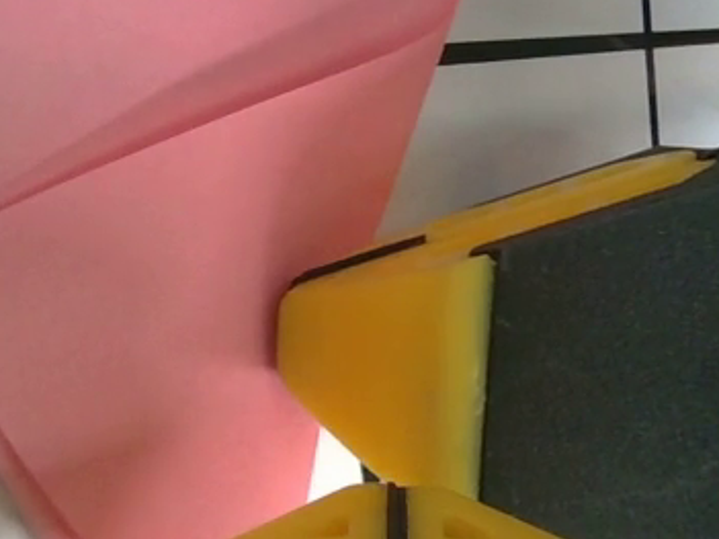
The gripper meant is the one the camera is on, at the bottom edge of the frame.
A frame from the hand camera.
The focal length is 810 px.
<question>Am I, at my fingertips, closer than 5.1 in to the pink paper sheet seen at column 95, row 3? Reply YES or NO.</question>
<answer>YES.</answer>
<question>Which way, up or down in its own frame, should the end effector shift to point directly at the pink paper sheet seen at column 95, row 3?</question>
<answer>Up.</answer>
